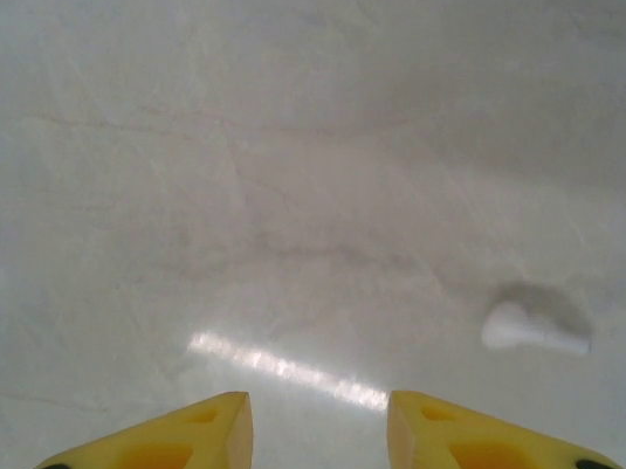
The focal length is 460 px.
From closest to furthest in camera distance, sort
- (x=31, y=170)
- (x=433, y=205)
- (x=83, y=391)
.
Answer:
(x=433, y=205)
(x=31, y=170)
(x=83, y=391)

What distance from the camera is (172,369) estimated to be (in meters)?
0.180

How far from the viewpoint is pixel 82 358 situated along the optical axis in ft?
0.615

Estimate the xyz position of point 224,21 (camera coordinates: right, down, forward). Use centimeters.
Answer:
(-2.8, -6.7, 14.5)

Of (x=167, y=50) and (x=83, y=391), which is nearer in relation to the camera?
(x=167, y=50)

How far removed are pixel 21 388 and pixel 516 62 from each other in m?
0.230

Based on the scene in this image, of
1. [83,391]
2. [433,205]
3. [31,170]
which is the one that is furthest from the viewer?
[83,391]

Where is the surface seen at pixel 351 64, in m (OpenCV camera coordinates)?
(0.012, -0.052, 0.141)

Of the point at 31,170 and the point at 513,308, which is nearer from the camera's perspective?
the point at 513,308

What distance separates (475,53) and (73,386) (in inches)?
7.81

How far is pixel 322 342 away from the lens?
0.165m

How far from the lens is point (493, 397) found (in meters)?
0.158

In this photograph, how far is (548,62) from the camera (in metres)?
0.131

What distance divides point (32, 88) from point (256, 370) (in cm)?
13.0

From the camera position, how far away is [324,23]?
139 millimetres

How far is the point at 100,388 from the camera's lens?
19.0cm

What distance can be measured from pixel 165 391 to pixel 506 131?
157mm

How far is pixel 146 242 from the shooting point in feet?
0.553

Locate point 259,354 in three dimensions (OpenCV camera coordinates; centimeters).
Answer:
(-2.0, 4.5, 17.1)

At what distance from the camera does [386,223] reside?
0.493ft

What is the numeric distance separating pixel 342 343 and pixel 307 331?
1.3 cm

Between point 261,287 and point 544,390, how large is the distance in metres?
0.103

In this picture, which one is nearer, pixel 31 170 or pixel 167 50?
pixel 167 50
